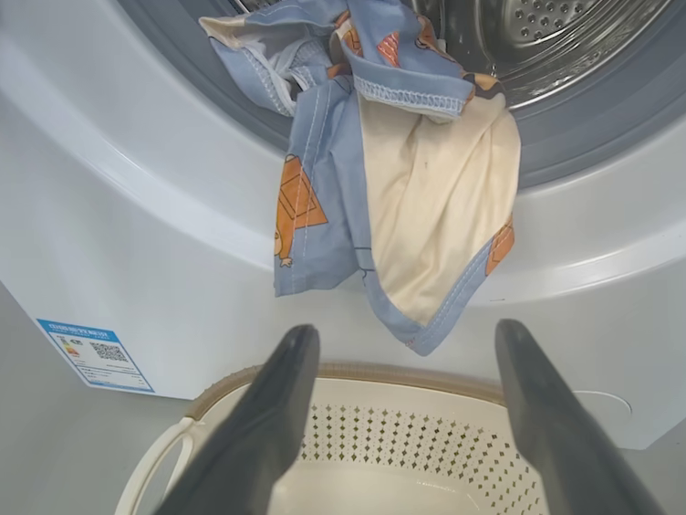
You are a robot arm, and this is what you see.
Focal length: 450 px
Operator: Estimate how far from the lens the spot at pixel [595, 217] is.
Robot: ~248 millimeters
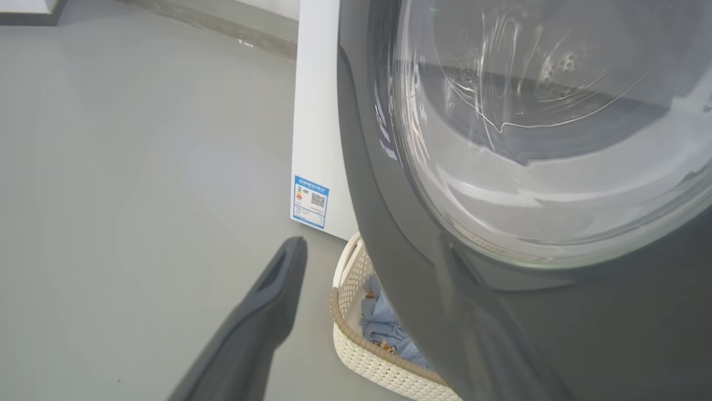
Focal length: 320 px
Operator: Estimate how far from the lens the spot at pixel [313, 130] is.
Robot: ~485 millimeters
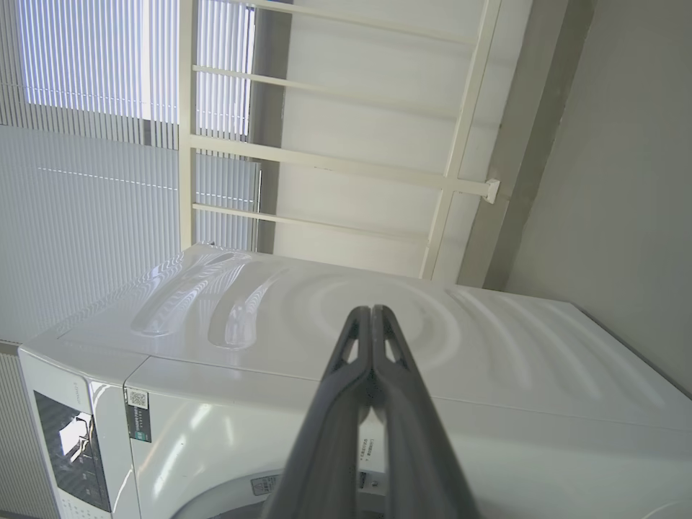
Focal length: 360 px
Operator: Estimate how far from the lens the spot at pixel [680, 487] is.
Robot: ~324 millimeters
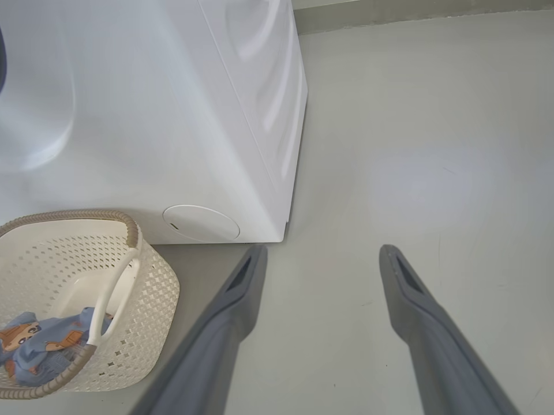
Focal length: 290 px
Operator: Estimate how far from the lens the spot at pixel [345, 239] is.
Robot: ~437 millimeters
